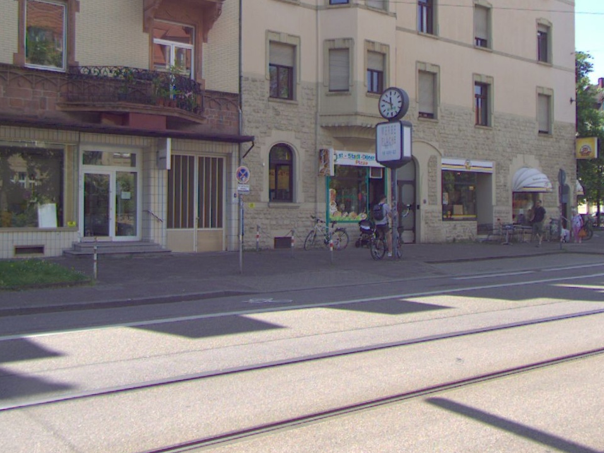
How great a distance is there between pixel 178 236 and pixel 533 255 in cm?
1227

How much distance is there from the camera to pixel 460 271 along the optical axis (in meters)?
17.2

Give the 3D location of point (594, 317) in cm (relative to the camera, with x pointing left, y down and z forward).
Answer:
(-397, 118, 895)

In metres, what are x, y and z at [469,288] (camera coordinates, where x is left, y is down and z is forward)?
(-3.31, 1.16, 12.75)

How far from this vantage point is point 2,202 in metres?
18.9

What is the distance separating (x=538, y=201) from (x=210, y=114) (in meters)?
19.2

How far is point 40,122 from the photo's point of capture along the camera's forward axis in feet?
53.4

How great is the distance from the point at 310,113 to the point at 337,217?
390cm

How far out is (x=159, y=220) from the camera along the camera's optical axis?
62.2 feet

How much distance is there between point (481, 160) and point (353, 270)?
15.1 metres

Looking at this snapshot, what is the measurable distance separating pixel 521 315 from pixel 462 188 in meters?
27.8

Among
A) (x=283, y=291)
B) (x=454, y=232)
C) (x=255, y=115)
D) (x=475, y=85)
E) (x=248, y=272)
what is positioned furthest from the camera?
(x=475, y=85)

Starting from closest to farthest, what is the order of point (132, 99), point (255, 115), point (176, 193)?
point (132, 99) < point (176, 193) < point (255, 115)

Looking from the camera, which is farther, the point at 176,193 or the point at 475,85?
the point at 475,85

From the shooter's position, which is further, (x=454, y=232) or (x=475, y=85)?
(x=475, y=85)

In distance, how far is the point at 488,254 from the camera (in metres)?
22.1

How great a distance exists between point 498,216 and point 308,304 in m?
21.6

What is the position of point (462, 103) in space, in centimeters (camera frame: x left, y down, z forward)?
(-714, -529, 2826)

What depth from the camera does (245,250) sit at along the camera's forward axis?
1916cm

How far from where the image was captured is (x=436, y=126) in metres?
27.1

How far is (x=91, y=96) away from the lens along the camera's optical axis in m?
17.5

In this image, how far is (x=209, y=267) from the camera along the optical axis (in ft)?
50.0

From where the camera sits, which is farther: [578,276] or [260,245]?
[260,245]
